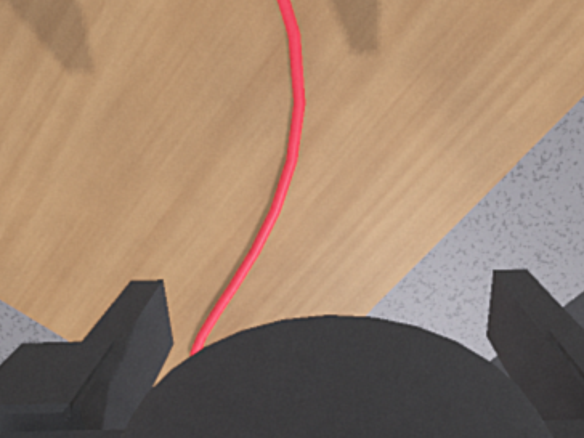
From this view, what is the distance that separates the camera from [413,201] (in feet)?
0.677

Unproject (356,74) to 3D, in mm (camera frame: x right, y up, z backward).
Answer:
(25, 54, -191)

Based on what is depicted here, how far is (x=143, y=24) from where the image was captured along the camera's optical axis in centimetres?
18.7

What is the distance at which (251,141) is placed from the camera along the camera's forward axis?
20.0 cm

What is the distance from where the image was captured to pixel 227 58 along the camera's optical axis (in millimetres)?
190

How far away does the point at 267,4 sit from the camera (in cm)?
18.4

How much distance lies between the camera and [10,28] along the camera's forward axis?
0.189 m

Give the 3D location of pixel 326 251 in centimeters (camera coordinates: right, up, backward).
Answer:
(1.5, -1.4, -21.5)

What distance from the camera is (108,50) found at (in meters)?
0.191

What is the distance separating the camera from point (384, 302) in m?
0.224

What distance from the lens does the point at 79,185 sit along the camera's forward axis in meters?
0.208
